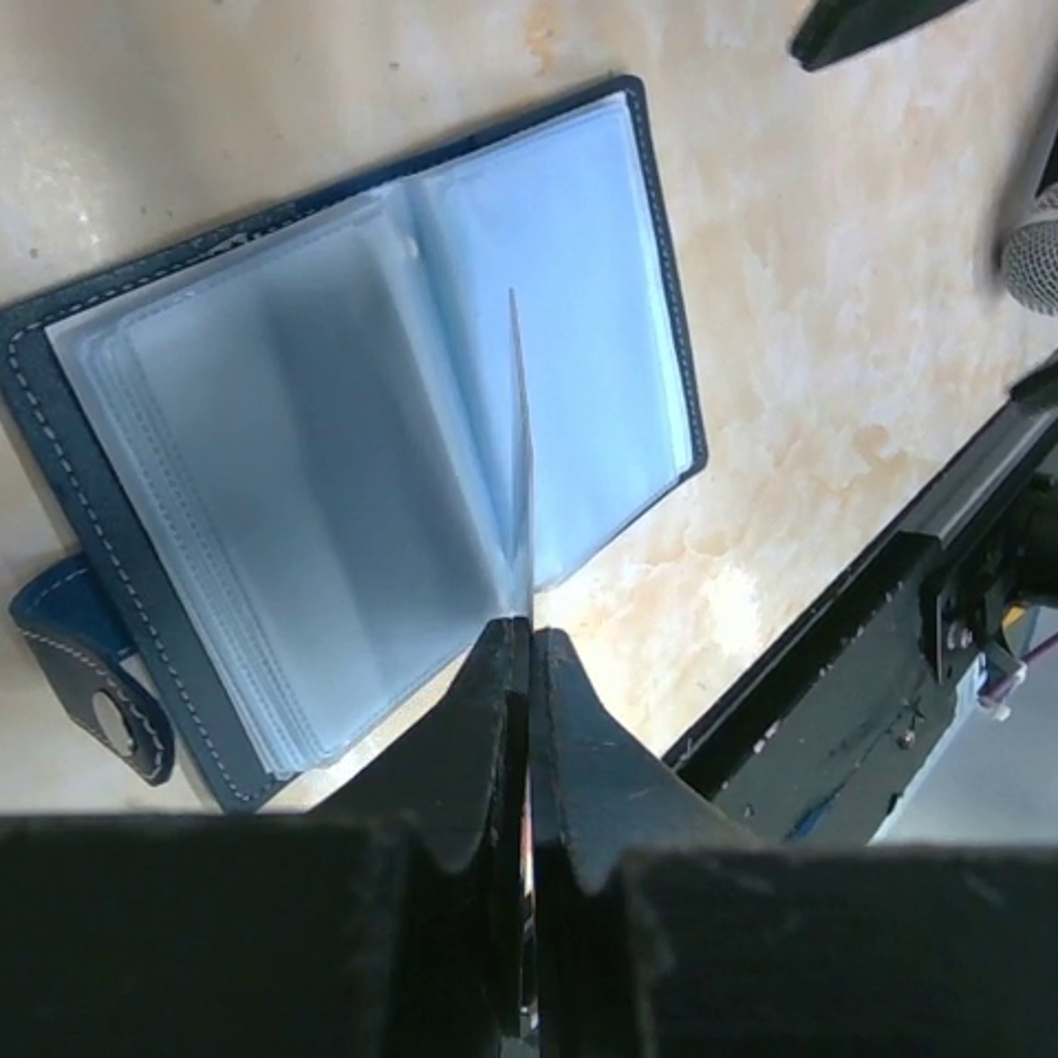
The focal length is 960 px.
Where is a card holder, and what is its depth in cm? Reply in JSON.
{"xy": [258, 384], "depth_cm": 16.1}
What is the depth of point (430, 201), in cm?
18.3
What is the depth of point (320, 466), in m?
0.177
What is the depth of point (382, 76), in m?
0.179
